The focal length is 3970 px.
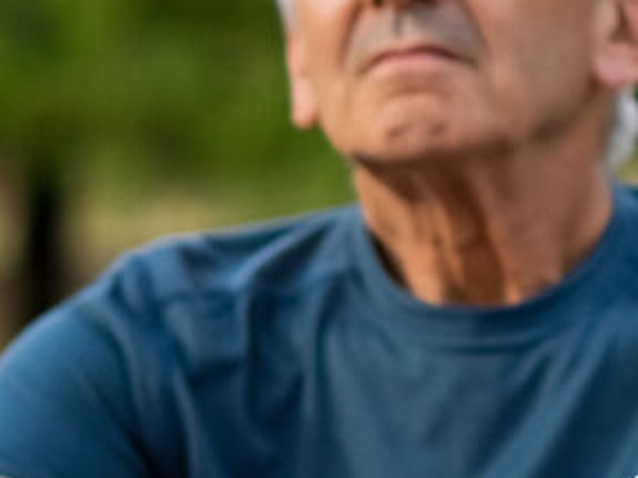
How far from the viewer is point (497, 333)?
3.04 m

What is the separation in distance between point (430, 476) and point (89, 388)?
277mm

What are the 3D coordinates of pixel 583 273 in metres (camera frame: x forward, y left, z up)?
(3.06, -0.20, -0.03)

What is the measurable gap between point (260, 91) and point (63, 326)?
15763 mm

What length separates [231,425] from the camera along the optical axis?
2983 mm

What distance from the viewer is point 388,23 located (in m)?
3.03

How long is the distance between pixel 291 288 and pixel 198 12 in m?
15.9

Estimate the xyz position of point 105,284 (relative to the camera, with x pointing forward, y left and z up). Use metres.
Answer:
(3.01, 0.16, -0.03)

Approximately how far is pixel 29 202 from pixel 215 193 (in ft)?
9.96

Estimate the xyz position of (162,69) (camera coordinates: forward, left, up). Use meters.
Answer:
(18.97, 0.74, 0.81)

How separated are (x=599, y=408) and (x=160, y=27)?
53.4 feet

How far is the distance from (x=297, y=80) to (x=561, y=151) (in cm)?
22

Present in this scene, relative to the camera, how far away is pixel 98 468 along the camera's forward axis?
2831mm

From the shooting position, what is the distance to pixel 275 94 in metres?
18.5

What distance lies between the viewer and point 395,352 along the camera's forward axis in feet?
9.99

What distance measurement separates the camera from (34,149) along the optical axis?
2024 centimetres

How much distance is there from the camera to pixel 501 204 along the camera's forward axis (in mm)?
3074

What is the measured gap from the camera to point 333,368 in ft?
9.95
